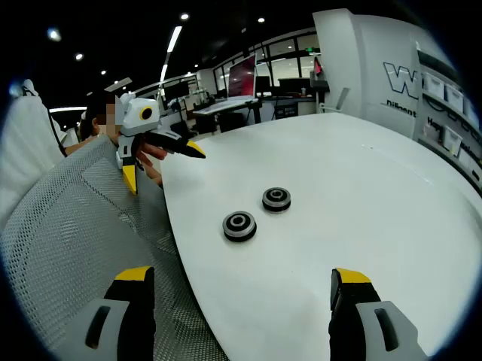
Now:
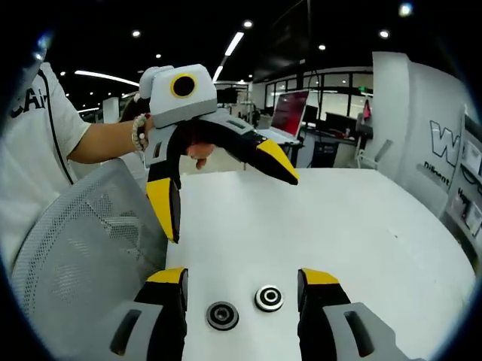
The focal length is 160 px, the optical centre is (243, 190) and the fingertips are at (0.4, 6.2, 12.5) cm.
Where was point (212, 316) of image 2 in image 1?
[228, 225]
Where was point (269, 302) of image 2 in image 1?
[276, 199]
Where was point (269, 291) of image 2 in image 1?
[274, 191]
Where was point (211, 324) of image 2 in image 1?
[229, 236]
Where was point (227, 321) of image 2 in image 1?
[245, 225]
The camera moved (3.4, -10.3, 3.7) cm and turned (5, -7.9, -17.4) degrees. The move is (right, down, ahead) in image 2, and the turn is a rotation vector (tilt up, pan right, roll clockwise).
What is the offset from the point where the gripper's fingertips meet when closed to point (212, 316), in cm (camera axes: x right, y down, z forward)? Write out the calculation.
Match in image 1: (228, 225)
Lens distortion: too large to triangulate
Estimated depth ≈ 15.6 cm
Right of the camera ≈ -4.0 cm
Down from the camera ≈ 16.2 cm
Offset = (right, down, depth) − fingertips = (-4.0, 16.2, 15.6) − (0.4, 6.2, 12.5) = (-4.4, 10.0, 3.1) cm
Is that point where the fingertips would close? no
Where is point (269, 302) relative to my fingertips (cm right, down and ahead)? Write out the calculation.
Match in image 1: (276, 199)
Lens distortion: too large to triangulate
Estimated depth ≈ 17.7 cm
Right of the camera ≈ 3.5 cm
Down from the camera ≈ 15.3 cm
Offset = (right, down, depth) − fingertips = (3.5, 15.3, 17.7) − (0.4, 6.2, 12.5) = (3.1, 9.1, 5.2) cm
Is that point where the fingertips would close? no
